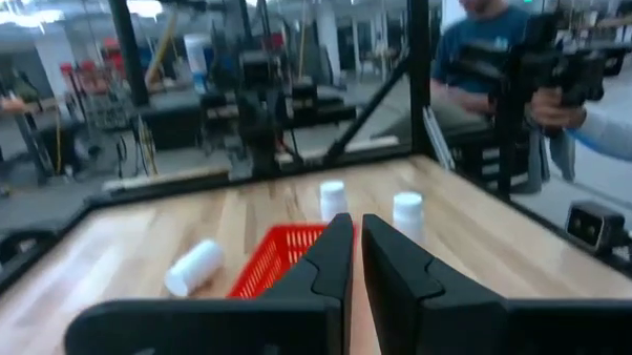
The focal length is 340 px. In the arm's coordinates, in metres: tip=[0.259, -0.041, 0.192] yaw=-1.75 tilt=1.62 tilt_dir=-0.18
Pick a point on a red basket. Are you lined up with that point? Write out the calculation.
Red basket: at (289, 238)
Spot straight below the gripper: below the picture
Gap right in the picture ~ -0.073 m
Gap up in the picture ~ 0.281 m
Picture right, in the arm's axes = (cos(yaw), sin(yaw)) = (cos(-1.75), sin(-1.75)) = (-0.178, -0.984)
Picture up, in the arm's axes = (-sin(yaw), cos(yaw)) = (0.984, -0.178)
Move = gap right * picture right + gap up * picture up = -0.073 * (-0.178, -0.984) + 0.281 * (0.984, -0.178) = (0.289, 0.022) m
Goal = tip + move = (0.259, -0.041) + (0.289, 0.022) = (0.548, -0.019) m
Length of the move = sqrt(0.289**2 + 0.022**2) = 0.290 m
Lined up (within 0.02 m)? 0.290 >= 0.02, so no
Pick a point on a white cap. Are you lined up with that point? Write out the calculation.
White cap: at (408, 202)
Spot straight below the gripper: below the picture
Gap right in the picture ~ 0.081 m
Gap up in the picture ~ 0.308 m
Picture right, in the arm's axes = (cos(yaw), sin(yaw)) = (cos(-1.75), sin(-1.75)) = (-0.178, -0.984)
Picture up, in the arm's axes = (-sin(yaw), cos(yaw)) = (0.984, -0.178)
Move = gap right * picture right + gap up * picture up = 0.081 * (-0.178, -0.984) + 0.308 * (0.984, -0.178) = (0.289, -0.135) m
Goal = tip + move = (0.259, -0.041) + (0.289, -0.135) = (0.548, -0.176) m
Length of the move = sqrt(0.289**2 + (-0.135)**2) = 0.319 m
Lined up (within 0.02 m)? 0.319 >= 0.02, so no
